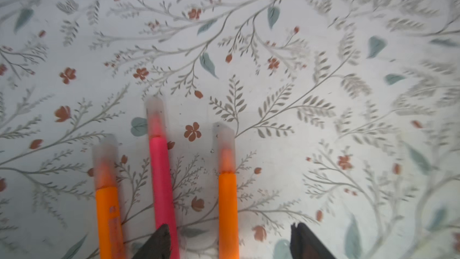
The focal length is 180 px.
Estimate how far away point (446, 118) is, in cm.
18.0
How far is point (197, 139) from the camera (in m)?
0.17
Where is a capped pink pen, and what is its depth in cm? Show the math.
Pixel: (162, 192)
Endpoints: (152, 183), (171, 181)
Size in the image = √((171 − 152)² + (183 − 181)²) = 19 px
True size ≈ 1.5 cm
Distance = focal length × true size / size in the image = 180 × 1.5 / 19 = 14.2 cm
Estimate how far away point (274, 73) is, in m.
0.19
